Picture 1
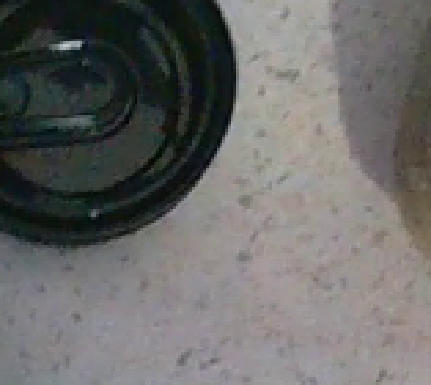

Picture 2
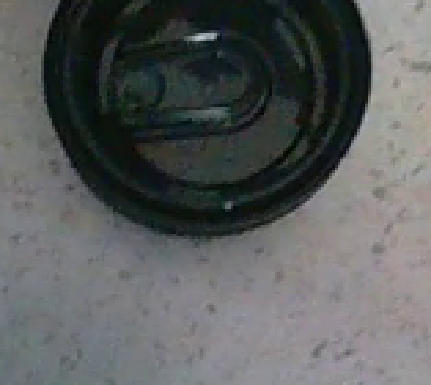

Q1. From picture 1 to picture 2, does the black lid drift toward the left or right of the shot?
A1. right

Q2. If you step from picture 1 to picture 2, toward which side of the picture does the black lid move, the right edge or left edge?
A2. right edge

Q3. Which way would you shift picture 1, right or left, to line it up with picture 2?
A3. right

